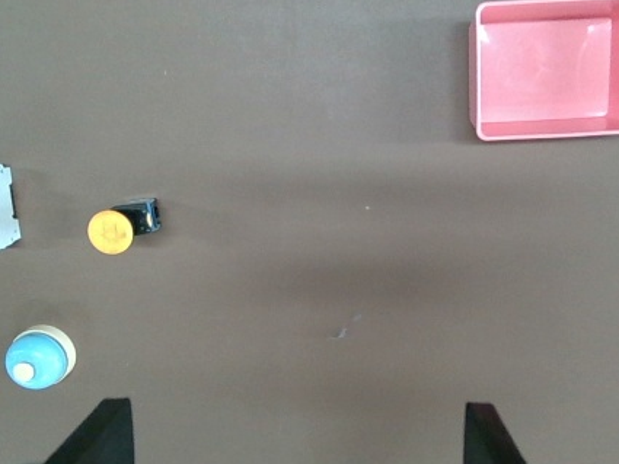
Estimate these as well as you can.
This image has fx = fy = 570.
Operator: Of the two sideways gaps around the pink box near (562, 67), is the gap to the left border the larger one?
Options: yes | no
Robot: yes
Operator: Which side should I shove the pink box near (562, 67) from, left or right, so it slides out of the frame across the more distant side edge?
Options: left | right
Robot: right
